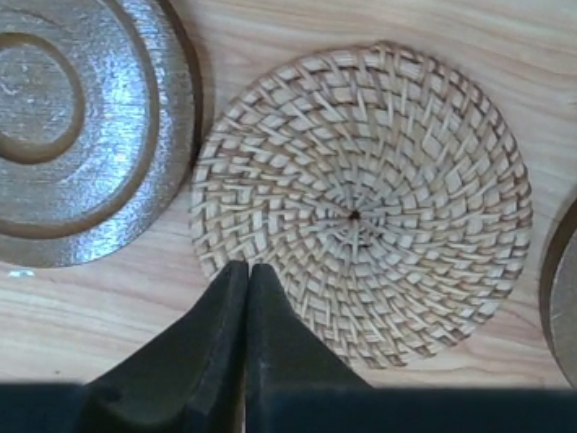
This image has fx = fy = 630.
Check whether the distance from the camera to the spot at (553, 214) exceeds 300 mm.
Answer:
nope
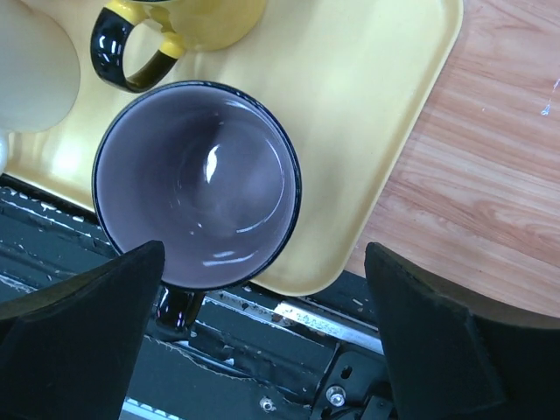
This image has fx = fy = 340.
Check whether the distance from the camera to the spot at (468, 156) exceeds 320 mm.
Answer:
nope
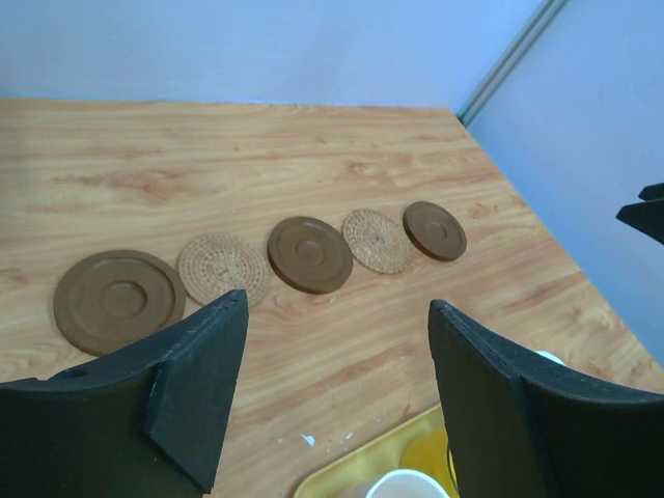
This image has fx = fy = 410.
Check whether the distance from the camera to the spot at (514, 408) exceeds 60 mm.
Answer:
yep
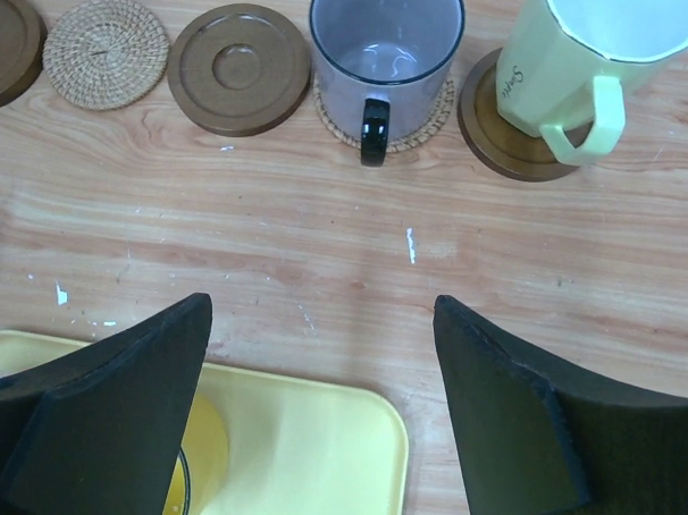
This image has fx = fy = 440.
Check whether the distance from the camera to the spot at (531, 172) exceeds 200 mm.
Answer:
yep
